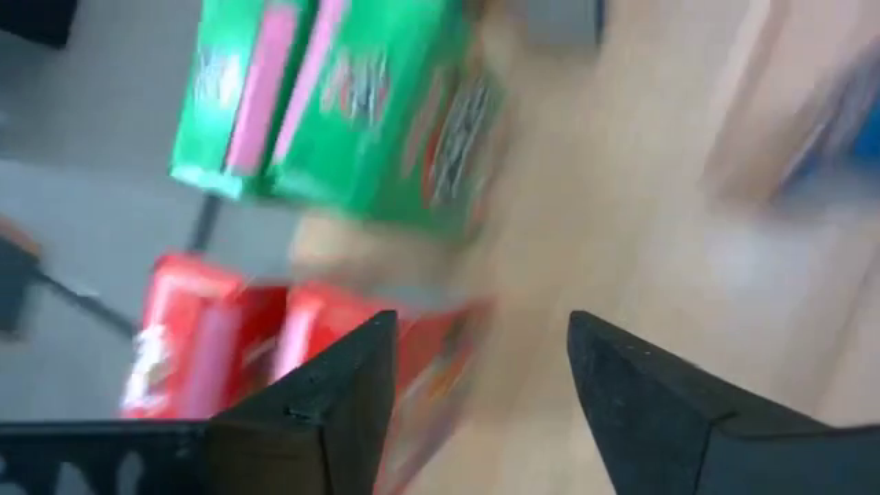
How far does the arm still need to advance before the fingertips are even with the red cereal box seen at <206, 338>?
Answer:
About 3.0 cm, forward only.
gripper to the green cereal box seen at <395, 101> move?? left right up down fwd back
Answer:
About 2.4 cm left, 5.2 cm up and 3.9 cm forward.
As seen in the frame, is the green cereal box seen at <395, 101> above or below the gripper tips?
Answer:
The green cereal box seen at <395, 101> appears above the gripper tips in the frame.
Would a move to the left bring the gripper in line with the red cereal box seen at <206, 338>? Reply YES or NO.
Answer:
YES
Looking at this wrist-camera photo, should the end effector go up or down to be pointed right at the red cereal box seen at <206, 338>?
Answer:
I'd say down.
